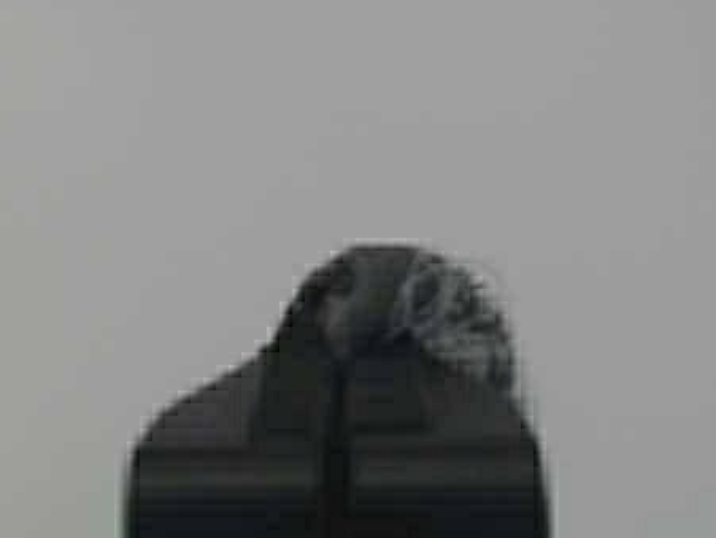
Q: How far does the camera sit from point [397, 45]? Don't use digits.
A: sixty-seven centimetres
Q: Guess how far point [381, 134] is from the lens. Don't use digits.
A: sixty-seven centimetres
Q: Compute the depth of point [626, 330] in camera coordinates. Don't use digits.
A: sixty-four centimetres
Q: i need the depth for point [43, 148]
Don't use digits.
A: seventy-five centimetres
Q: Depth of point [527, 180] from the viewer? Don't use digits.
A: sixty-four centimetres
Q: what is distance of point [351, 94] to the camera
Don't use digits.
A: sixty-eight centimetres
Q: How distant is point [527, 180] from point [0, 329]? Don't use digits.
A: thirty-nine centimetres
